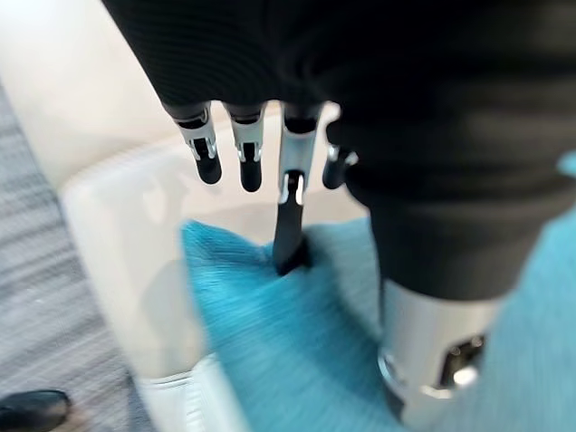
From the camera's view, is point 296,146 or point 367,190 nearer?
point 367,190

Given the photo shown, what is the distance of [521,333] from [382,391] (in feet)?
0.241

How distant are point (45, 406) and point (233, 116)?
58.3 cm

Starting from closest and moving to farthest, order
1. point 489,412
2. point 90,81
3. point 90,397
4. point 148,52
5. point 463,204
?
point 463,204 → point 148,52 → point 489,412 → point 90,81 → point 90,397

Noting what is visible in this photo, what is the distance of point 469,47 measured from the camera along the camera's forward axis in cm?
3.8

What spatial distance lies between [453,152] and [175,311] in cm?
20.7

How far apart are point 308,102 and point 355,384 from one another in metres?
0.103

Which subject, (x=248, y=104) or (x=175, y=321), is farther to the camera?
(x=175, y=321)

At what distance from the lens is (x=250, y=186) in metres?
0.186

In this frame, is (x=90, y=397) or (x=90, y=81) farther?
(x=90, y=397)

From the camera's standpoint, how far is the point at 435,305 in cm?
5.9

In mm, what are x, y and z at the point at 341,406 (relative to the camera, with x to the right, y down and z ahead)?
(21, 73, 105)

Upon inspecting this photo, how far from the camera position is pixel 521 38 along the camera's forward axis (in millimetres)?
36

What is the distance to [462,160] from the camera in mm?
44

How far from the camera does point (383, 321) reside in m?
0.077

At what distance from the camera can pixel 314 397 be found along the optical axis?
0.109 m

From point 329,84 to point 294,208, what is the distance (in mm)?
92

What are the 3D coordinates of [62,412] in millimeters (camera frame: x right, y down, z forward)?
(-367, 321, 449)

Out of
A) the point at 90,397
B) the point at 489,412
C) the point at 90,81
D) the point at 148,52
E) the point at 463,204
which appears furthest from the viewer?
the point at 90,397

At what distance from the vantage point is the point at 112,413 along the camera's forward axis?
48.6 cm

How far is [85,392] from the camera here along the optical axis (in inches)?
18.74

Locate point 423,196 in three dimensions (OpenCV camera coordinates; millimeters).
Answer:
(24, -3, 49)

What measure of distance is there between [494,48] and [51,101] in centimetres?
25.3
